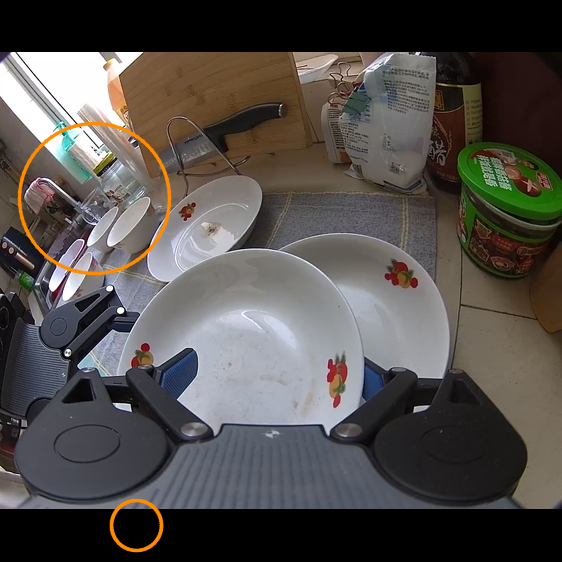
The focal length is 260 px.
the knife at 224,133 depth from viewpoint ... 30.0 cm
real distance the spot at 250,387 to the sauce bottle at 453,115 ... 27.2 cm
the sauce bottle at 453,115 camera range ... 14.5 cm
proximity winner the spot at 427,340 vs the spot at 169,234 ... the spot at 427,340
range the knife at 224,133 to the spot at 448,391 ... 36.0 cm
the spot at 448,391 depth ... 6.8 cm
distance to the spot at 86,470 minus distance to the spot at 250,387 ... -11.7 cm
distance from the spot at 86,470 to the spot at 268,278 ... 14.6 cm
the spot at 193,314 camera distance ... 18.8 cm
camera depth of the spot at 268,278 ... 16.8 cm
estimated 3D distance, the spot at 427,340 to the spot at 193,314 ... 16.8 cm
